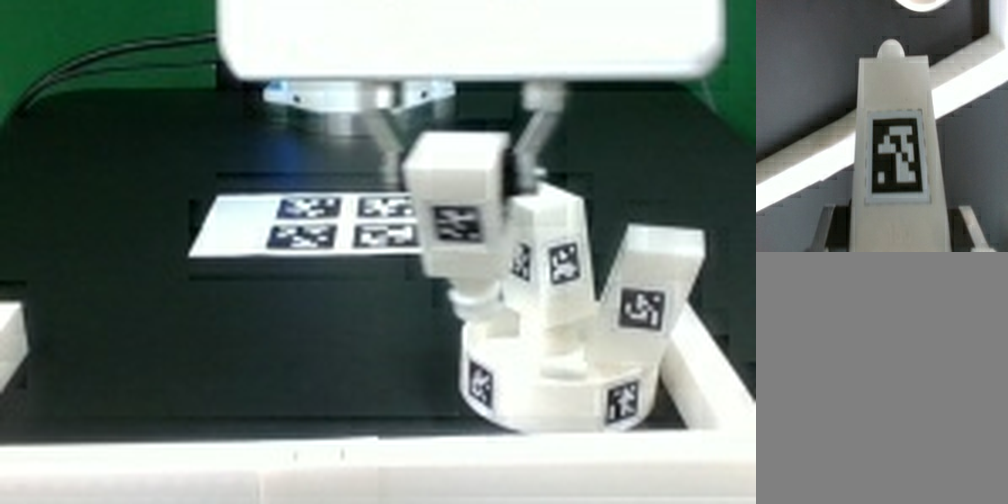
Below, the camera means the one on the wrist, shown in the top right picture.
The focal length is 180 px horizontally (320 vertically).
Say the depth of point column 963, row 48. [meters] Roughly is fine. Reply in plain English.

From the viewpoint of this photo, point column 963, row 48 is 0.20 m away.

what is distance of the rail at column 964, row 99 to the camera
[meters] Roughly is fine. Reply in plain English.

The rail at column 964, row 99 appears at a camera distance of 0.18 m.

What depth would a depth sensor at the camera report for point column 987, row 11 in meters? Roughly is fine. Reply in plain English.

Point column 987, row 11 has a depth from the camera of 0.19 m.

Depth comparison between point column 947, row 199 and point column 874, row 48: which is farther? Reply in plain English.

From the camera's viewpoint, the farther of point column 947, row 199 and point column 874, row 48 is point column 947, row 199.

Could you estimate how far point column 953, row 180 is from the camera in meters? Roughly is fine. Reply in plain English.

The depth of point column 953, row 180 is 0.26 m.

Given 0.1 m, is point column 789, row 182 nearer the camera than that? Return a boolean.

False

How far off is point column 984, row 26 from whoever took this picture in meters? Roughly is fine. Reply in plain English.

From the viewpoint of this photo, point column 984, row 26 is 0.19 m away.

